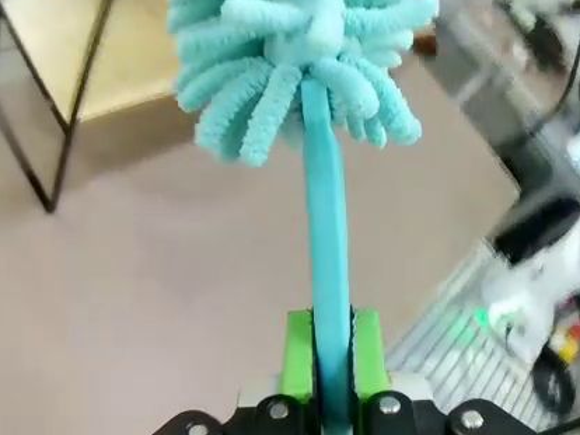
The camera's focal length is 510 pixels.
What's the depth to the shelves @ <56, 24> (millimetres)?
497

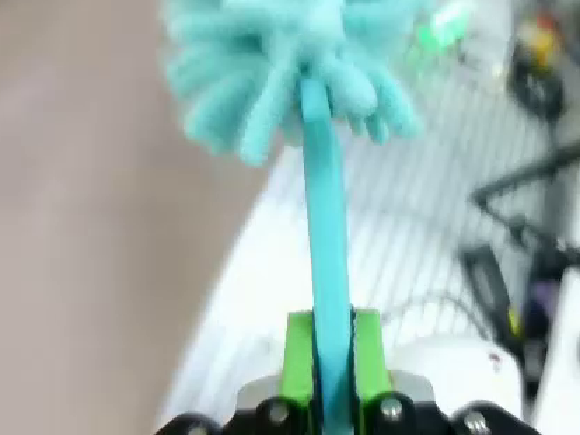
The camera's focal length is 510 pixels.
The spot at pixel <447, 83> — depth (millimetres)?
875

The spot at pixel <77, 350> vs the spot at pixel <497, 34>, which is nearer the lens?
spot at pixel <77, 350>

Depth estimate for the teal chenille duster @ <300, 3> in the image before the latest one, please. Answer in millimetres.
118

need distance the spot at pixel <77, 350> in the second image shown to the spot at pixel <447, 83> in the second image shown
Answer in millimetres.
748

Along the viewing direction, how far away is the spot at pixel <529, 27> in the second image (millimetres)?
907

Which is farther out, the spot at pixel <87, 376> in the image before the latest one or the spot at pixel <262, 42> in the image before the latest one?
spot at pixel <87, 376> in the image before the latest one

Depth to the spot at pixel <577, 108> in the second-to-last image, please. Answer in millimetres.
2262

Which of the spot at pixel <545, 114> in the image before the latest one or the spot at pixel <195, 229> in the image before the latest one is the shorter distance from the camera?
spot at pixel <195, 229> in the image before the latest one

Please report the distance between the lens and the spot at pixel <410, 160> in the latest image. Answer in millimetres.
807

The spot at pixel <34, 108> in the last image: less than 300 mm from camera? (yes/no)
No.

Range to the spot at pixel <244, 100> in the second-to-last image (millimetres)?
129

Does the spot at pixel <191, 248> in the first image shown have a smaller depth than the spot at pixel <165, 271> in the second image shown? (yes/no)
No.

